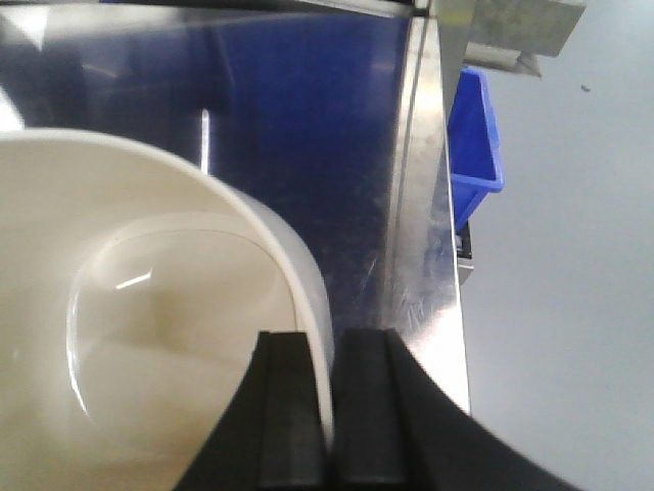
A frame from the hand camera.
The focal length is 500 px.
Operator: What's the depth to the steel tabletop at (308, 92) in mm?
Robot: 450 mm.
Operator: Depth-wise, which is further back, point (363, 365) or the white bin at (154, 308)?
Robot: The white bin at (154, 308).
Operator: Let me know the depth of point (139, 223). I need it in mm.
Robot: 162 mm.
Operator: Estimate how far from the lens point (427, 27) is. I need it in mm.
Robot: 515 mm.
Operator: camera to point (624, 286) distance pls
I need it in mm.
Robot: 1231 mm.
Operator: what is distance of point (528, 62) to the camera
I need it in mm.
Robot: 633 mm.
